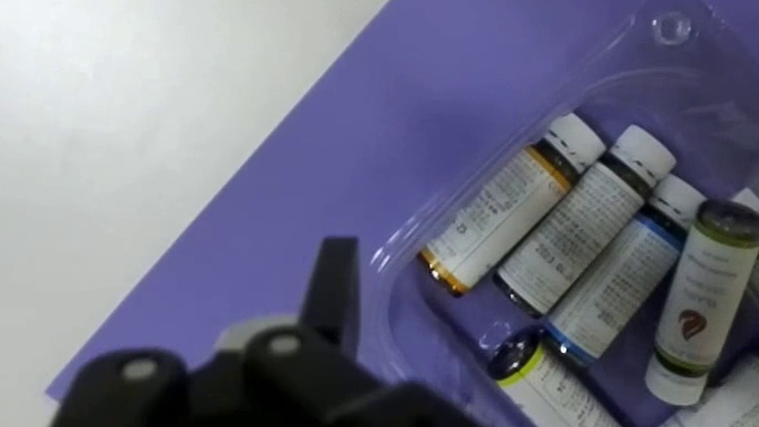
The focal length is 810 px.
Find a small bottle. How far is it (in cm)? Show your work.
Location: (550, 260)
Edges: (512, 301), (658, 142)
Apparent size = √((658 - 512)² + (301 - 142)²) = 216 px
True size ≈ 7.7 cm
Depth = focal length × true size / apparent size = 810 × 7.7 / 216 = 28.9 cm
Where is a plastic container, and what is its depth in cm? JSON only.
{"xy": [668, 77], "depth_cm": 31.0}
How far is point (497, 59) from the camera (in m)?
0.304
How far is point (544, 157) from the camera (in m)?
0.287
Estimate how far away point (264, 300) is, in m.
0.313
